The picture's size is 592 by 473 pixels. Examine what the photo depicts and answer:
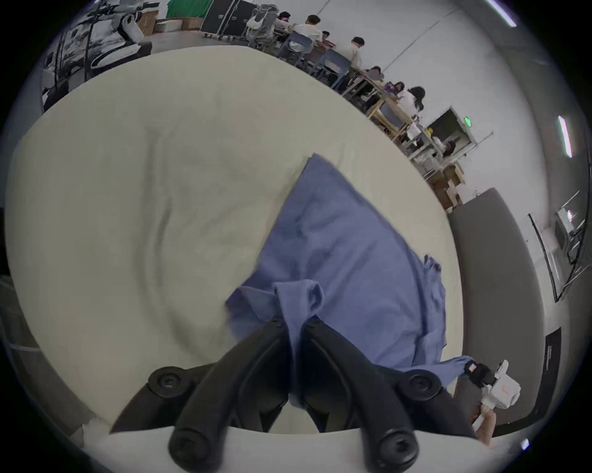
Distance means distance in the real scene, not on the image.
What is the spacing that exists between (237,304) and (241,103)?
426 millimetres

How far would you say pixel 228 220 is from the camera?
21.4cm

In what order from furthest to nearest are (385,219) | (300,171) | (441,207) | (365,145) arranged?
(441,207), (365,145), (385,219), (300,171)

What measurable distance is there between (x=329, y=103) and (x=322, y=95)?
0.275 feet

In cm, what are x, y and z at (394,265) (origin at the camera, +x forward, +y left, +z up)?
(35.0, -21.9, -6.4)

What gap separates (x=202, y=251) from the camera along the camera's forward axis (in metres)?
0.18

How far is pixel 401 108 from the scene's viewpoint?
1.70 metres

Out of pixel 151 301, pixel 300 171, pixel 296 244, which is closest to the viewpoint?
pixel 151 301

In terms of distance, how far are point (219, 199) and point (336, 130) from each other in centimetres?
46.8

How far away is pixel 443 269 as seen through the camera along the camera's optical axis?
0.56 metres

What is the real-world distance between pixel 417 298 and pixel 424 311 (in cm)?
4.6

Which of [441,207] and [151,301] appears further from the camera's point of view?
[441,207]

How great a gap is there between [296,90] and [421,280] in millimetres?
769

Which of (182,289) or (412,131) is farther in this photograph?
(412,131)

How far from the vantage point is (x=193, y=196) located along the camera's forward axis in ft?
0.66

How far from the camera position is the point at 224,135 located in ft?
0.86

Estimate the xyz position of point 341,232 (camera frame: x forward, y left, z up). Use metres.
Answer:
(0.301, -0.080, 0.008)

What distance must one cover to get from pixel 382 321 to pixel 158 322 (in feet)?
1.11

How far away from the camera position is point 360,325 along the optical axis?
9.73 inches

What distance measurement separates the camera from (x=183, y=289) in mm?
159

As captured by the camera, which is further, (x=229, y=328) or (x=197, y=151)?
(x=197, y=151)

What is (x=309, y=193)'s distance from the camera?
0.30 m

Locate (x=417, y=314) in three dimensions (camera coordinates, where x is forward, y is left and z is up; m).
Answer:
(0.337, -0.300, -0.192)
